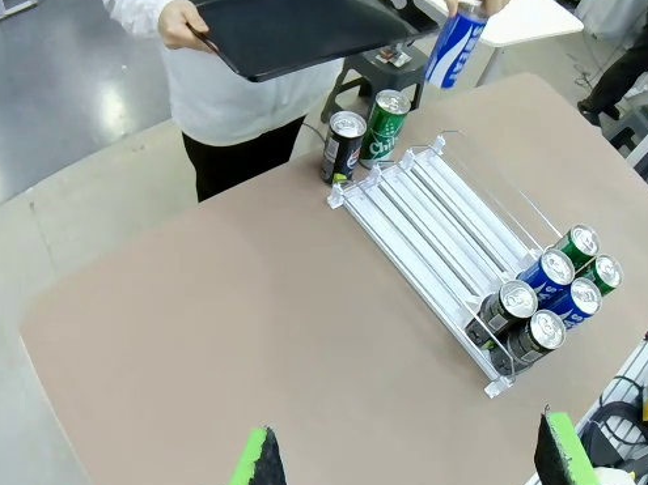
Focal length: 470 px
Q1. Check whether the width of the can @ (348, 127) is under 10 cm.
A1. yes

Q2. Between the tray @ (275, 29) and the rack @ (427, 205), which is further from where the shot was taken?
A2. the rack

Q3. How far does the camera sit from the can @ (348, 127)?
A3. 25.0 in

